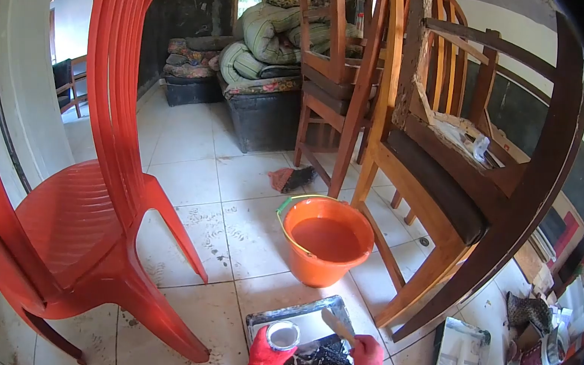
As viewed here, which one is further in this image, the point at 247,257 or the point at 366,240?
the point at 247,257

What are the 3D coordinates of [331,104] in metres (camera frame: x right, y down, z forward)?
(0.152, -0.293, 0.829)

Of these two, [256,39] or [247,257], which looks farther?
[256,39]

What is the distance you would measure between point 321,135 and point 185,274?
1.063 m

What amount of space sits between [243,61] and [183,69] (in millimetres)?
999

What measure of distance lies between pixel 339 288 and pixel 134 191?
0.666 m

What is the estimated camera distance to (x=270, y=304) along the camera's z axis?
24.18 inches

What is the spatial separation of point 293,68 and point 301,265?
3.109ft

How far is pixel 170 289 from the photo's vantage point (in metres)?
0.605

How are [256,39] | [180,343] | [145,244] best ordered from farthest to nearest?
[256,39], [145,244], [180,343]

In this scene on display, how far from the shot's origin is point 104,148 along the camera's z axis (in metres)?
0.194

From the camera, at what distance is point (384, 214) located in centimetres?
105.8

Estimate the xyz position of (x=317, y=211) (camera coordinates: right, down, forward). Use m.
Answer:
(0.081, 0.089, 0.714)

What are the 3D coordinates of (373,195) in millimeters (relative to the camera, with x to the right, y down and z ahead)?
(427, 63, 1152)

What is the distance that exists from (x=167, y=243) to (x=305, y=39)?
1.088 meters

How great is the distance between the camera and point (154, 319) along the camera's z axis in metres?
0.281

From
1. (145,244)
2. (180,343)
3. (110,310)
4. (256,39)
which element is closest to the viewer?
(180,343)

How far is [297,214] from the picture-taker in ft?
2.274

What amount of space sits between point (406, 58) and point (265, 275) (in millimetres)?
762

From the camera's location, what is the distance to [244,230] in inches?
33.81

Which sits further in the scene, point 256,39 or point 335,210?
point 256,39

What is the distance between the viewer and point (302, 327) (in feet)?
1.883

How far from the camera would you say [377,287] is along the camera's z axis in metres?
0.710
